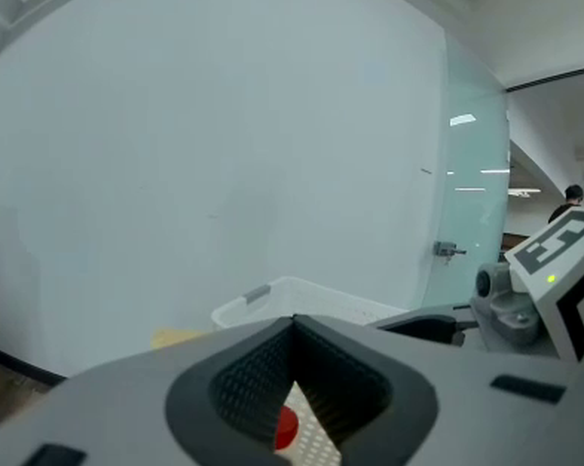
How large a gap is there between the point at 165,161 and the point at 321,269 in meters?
0.793

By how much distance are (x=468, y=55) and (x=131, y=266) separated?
90.43 inches

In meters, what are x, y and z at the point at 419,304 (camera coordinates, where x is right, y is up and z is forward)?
(0.795, -0.467, 1.291)

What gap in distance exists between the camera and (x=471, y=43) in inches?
51.82

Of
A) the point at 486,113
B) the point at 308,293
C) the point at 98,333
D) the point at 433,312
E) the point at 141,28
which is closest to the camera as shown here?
the point at 433,312

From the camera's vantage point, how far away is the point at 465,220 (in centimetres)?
116.9

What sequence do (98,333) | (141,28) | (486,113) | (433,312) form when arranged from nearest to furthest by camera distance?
(433,312)
(141,28)
(98,333)
(486,113)

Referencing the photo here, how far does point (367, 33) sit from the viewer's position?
0.881 m

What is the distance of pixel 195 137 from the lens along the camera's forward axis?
761mm

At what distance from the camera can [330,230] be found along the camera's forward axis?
3.286 feet

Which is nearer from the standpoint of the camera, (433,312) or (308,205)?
(433,312)

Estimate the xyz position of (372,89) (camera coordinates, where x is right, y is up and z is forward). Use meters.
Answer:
(0.403, 0.705, 0.943)

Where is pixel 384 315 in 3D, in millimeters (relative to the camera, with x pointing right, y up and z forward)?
(187, -172, 436)

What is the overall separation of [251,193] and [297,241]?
0.281 meters

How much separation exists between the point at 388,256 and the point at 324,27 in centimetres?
120.6

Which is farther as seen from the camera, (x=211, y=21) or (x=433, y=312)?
(x=211, y=21)

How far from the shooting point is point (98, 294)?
0.747 meters

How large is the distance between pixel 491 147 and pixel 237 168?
5.519 ft

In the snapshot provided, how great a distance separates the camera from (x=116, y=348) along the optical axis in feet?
2.623

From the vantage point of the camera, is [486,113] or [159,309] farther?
[486,113]

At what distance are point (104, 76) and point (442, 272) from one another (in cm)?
187.1

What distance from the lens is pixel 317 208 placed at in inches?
37.87

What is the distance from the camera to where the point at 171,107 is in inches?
27.97
